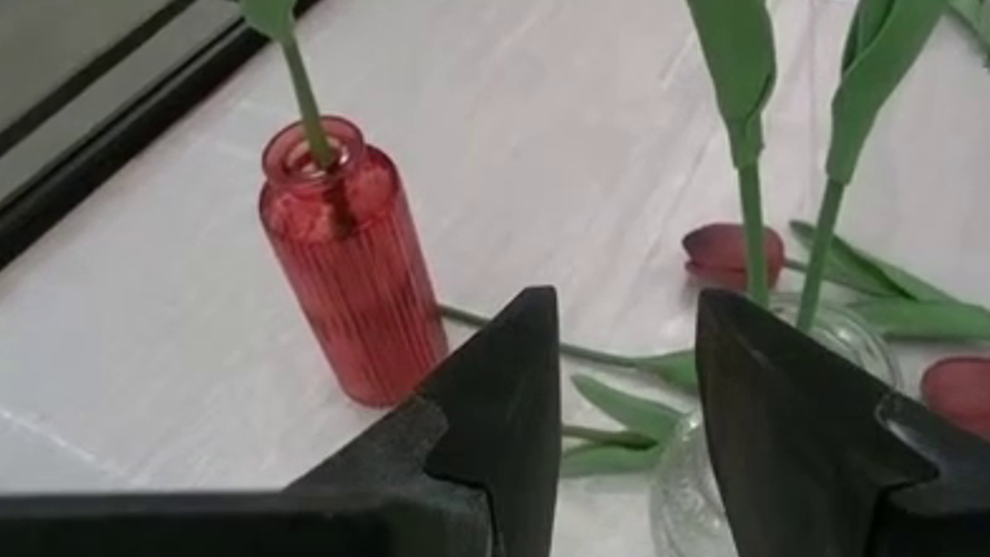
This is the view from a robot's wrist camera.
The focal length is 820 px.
1. Which vertical line of a 3x3 composition grid lies farther from the red vase: right or left?
[a] right
[b] left
a
2. Sweeping left in the camera image, does the gripper travel away from or toward the red vase?
[a] away from
[b] toward
b
